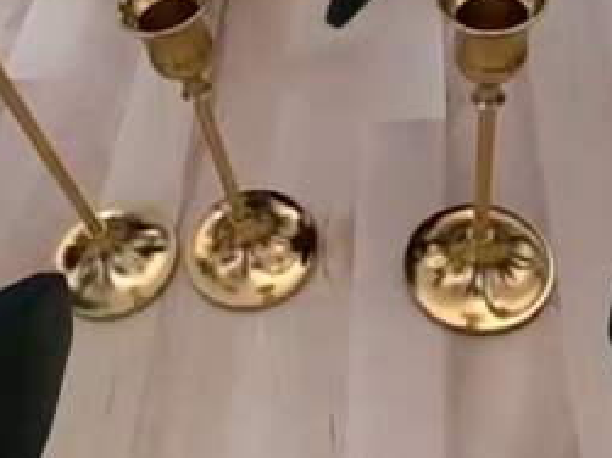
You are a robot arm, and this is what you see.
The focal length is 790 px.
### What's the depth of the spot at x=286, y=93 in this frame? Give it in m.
Approximately 0.451 meters.

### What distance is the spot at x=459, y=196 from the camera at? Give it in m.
It's about 0.395 meters away.

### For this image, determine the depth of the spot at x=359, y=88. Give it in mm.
Somewhere near 445 millimeters.

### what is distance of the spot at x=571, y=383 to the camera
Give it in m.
It's 0.335 meters away.

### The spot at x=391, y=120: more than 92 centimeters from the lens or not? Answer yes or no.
no

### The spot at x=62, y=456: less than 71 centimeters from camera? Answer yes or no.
yes

